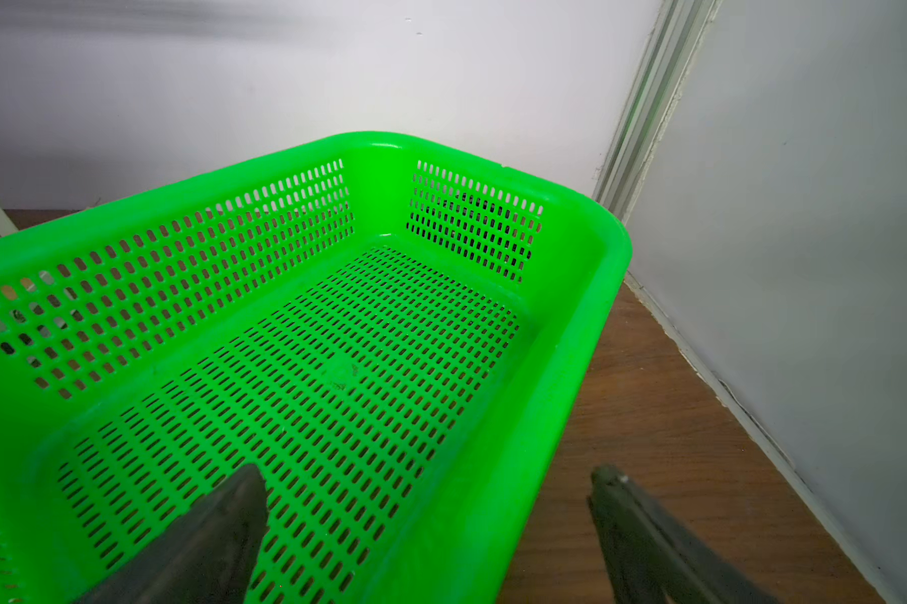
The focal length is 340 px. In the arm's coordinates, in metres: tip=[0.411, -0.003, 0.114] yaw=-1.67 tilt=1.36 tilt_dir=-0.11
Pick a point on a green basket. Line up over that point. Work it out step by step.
Green basket: at (334, 313)
Going straight down, the gripper lands at: (416, 590)
Gap right in the image ~ -0.073 m
Gap up in the image ~ 0.164 m
Image right, in the arm's axes = (cos(yaw), sin(yaw)) = (cos(-1.67), sin(-1.67)) = (-0.099, -0.995)
Image up, in the arm's axes = (-sin(yaw), cos(yaw)) = (0.995, -0.099)
Move = gap right * image right + gap up * image up = -0.073 * (-0.099, -0.995) + 0.164 * (0.995, -0.099) = (0.170, 0.056) m
Goal = tip + move = (0.411, -0.003) + (0.170, 0.056) = (0.581, 0.053) m
Length of the move = sqrt(0.170**2 + 0.056**2) = 0.179 m
Already lined up (within 0.02 m)? 0.179 >= 0.02, so no
